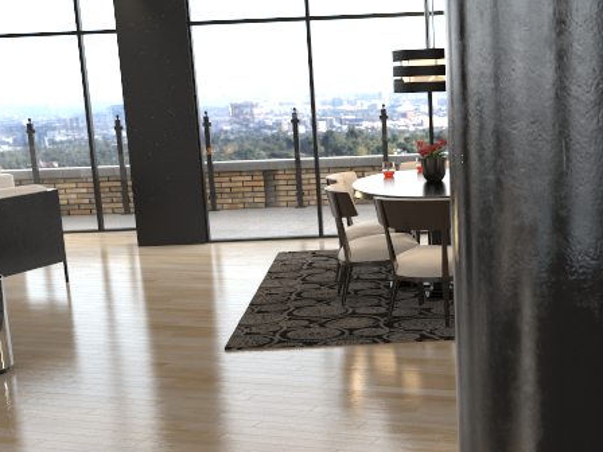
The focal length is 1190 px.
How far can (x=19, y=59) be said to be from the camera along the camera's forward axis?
12.9 m

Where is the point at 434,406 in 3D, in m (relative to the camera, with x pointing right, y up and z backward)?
(0.63, -0.86, -5.59)

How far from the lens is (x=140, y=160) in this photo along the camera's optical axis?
11.6 metres

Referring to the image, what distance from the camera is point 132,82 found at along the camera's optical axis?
37.7 feet

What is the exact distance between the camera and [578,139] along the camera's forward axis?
7.24 feet

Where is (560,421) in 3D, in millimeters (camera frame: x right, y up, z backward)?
(510, -383, -2286)

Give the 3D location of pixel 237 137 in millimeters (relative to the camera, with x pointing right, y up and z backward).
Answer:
(-592, 818, -11581)

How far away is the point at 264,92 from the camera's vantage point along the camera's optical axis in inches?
453

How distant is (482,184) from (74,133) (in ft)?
36.0

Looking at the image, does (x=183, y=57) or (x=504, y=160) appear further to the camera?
(x=183, y=57)

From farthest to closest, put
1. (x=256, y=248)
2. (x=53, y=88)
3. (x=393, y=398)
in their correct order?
(x=53, y=88) → (x=256, y=248) → (x=393, y=398)

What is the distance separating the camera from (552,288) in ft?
7.40

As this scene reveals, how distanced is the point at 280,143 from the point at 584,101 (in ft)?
30.8

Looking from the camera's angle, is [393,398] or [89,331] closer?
[393,398]

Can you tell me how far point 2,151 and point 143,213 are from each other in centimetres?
221

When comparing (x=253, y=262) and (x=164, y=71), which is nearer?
(x=253, y=262)

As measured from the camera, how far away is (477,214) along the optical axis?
2.33m

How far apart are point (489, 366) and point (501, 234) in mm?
271

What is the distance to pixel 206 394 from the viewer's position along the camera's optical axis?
6.09 m

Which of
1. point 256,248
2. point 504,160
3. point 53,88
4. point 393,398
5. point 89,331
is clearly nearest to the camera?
point 504,160

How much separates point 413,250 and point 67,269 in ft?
13.1

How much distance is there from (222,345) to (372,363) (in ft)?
3.64

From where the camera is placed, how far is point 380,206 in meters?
7.39
